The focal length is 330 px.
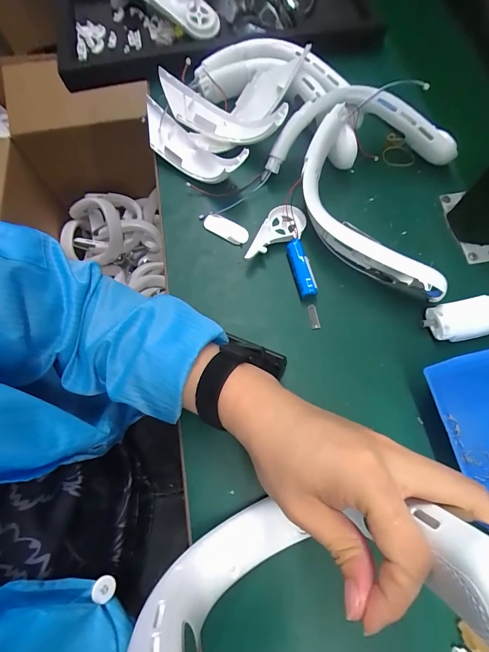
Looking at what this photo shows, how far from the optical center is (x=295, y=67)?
530 mm

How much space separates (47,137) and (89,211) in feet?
0.958

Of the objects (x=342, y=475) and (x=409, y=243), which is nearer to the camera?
(x=342, y=475)

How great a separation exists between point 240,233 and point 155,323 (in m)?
0.187

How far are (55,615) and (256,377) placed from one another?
0.235 m

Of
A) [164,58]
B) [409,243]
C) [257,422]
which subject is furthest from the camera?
[164,58]

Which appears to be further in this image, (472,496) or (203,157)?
(203,157)

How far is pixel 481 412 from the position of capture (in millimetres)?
333

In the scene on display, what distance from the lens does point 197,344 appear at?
0.264 metres

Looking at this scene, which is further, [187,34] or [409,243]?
[187,34]

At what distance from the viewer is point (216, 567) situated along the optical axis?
0.259 m

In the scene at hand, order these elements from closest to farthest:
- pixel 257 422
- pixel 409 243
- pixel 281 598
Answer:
1. pixel 257 422
2. pixel 281 598
3. pixel 409 243

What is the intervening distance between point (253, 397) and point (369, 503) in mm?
96

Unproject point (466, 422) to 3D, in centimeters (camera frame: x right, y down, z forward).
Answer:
(22.1, 9.6, 33.0)

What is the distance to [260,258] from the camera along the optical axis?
393 millimetres

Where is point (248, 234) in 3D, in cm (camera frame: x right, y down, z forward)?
(0.5, -11.4, 41.4)

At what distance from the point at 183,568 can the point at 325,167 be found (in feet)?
1.571

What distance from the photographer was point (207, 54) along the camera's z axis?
55.8cm

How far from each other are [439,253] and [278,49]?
453mm

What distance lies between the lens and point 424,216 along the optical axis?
438mm

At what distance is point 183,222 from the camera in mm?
422

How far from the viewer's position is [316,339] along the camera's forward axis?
36.9 centimetres

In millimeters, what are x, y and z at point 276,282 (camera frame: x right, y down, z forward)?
(39, -52, 399)
